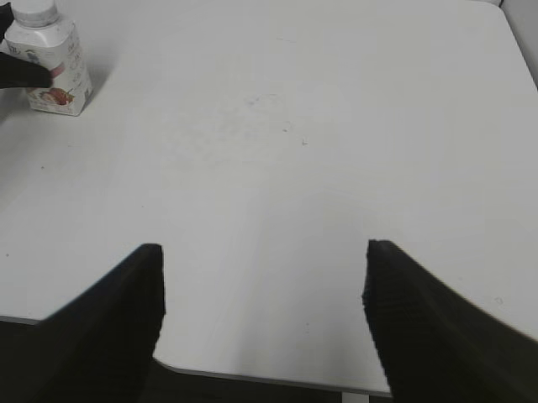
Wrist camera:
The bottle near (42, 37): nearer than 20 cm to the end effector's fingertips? no
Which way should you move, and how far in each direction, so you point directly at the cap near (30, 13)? Move 21.6 cm left and 6.0 cm up.
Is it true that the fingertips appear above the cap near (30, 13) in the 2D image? No.
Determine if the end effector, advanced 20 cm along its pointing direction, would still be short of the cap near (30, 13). yes
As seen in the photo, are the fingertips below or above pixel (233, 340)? In the photo, the fingertips are above pixel (233, 340).
